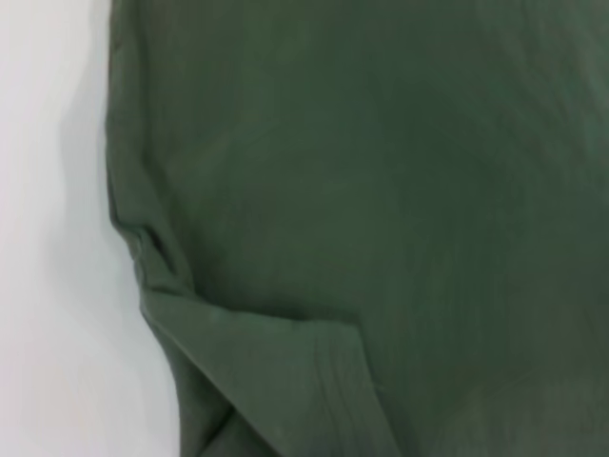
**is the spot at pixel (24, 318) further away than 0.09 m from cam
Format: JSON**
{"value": true}

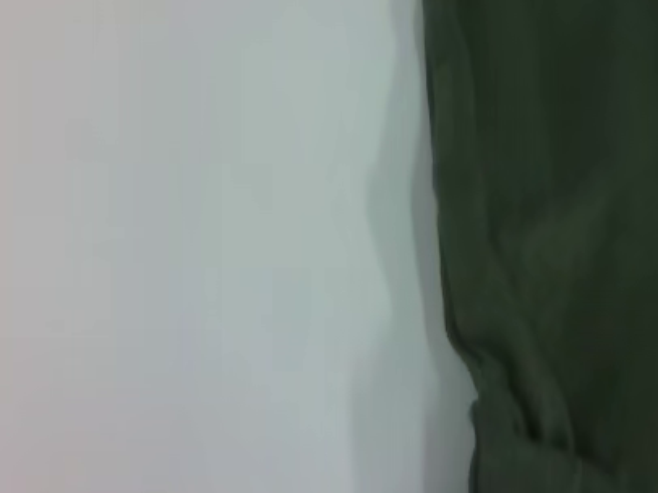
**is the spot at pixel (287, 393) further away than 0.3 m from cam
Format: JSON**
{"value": false}

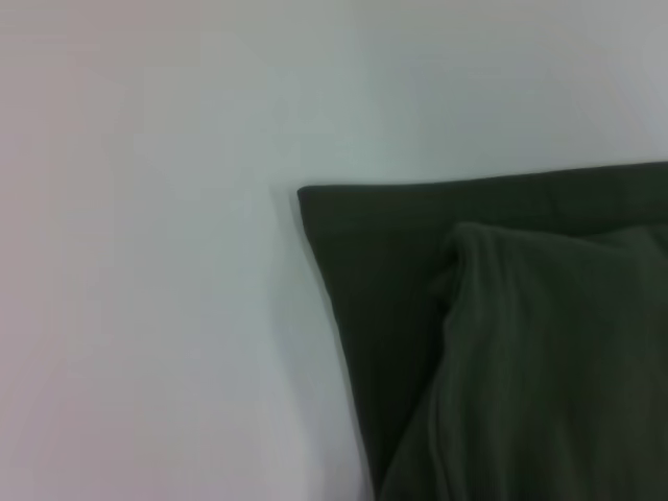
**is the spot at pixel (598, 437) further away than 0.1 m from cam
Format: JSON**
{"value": true}

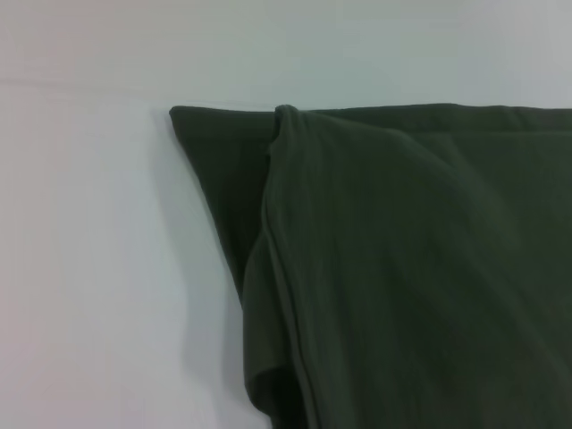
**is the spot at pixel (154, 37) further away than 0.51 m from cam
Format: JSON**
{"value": false}

